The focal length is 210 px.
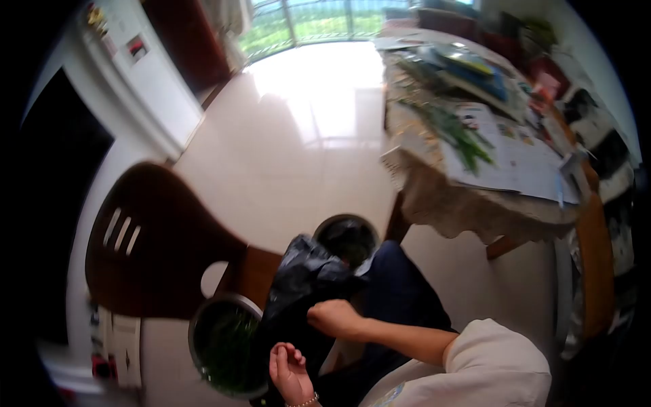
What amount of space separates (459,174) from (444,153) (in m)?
0.053

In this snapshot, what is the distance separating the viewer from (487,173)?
31.9 centimetres

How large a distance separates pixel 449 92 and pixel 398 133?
22.2cm

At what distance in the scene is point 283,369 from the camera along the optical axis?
26.6 cm

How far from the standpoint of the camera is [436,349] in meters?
0.270

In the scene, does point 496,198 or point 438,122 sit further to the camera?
point 438,122

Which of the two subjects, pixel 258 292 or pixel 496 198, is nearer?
pixel 496 198

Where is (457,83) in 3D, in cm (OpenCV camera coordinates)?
(34.0, -35.4, 39.3)

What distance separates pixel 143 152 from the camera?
3.808 feet

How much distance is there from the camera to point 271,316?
1.329ft

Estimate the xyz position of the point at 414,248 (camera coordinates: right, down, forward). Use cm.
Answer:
(49.6, 19.0, 113.8)

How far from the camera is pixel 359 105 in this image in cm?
326.2

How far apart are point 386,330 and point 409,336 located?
0.042m

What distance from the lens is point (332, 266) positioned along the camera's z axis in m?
0.450

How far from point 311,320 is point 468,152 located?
473 millimetres

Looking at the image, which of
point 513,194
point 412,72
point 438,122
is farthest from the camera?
point 412,72

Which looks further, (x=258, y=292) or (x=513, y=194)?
(x=258, y=292)

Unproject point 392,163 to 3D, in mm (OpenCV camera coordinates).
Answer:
(131, -108, 409)

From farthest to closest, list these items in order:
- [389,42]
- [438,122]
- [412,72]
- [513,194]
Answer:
[389,42]
[412,72]
[438,122]
[513,194]

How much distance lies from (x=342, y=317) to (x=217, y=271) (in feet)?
1.796

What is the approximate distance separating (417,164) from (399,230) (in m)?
0.349

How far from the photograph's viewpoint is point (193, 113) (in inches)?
59.80

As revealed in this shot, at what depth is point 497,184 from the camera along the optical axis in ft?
1.006
